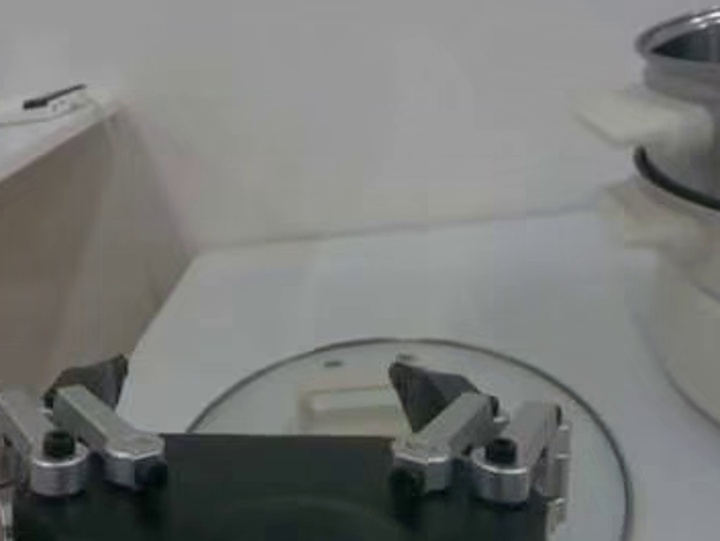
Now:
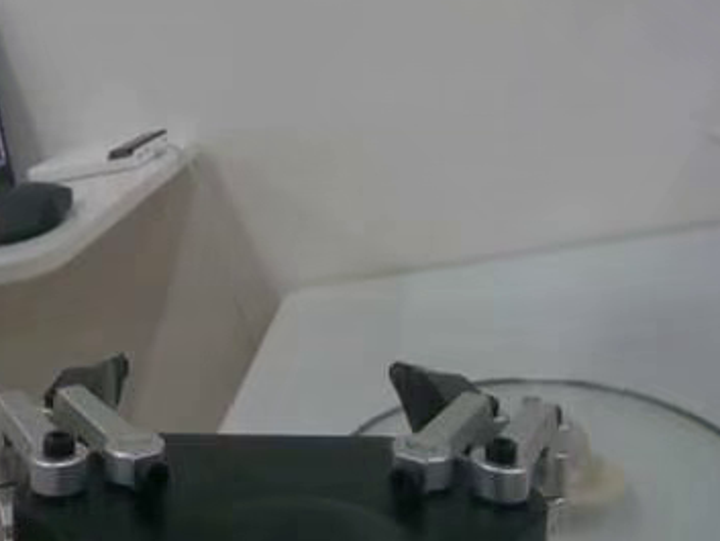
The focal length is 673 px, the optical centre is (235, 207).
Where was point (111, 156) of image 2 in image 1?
[25, 105]
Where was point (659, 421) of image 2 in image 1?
[514, 378]
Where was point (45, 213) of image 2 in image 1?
out of view
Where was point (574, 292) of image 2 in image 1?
[461, 263]
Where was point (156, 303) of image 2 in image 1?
[69, 258]
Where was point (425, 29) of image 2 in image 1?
[341, 2]
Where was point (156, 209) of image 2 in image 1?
[73, 164]
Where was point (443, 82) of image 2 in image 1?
[356, 55]
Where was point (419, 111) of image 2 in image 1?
[332, 82]
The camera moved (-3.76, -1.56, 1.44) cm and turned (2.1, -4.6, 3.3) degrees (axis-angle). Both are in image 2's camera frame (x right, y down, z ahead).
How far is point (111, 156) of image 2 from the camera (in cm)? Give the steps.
In image 1: (25, 105)
Lens distortion: small
With the camera's turn undone = (25, 105) rotated by (-2.1, 4.6, -3.3) degrees = (79, 142)
Parallax in x = 79 - 111 = -32 px
Pixels from centre = 79 - 235 = -156 px
Depth = (focal length × move right - pixels from centre × move ahead) / parallax = (673 × (-3.76) - (-156) × 1.44) / (-32) = (-2530.48 - (-224.64)) / (-32) = -2305.84 / (-32) = 72.1 cm
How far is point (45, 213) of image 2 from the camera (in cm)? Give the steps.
In image 1: out of view, so can't triangulate
Estimated depth ≈ 56.3 cm
